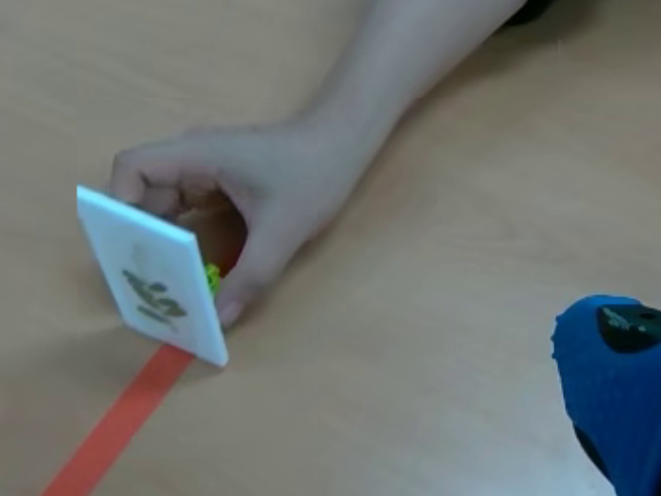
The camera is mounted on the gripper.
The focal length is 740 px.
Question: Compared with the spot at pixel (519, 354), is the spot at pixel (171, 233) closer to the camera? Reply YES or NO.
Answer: YES

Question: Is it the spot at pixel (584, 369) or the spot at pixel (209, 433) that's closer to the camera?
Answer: the spot at pixel (584, 369)

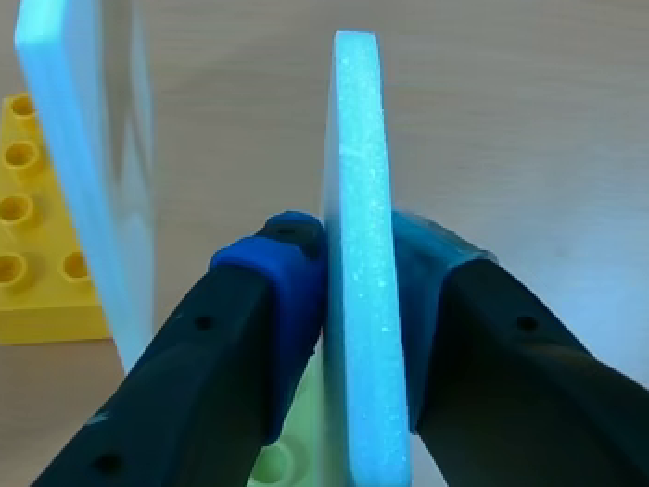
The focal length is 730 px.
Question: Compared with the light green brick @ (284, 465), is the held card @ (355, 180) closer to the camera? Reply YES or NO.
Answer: YES

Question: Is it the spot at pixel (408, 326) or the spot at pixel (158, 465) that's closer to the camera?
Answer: the spot at pixel (158, 465)

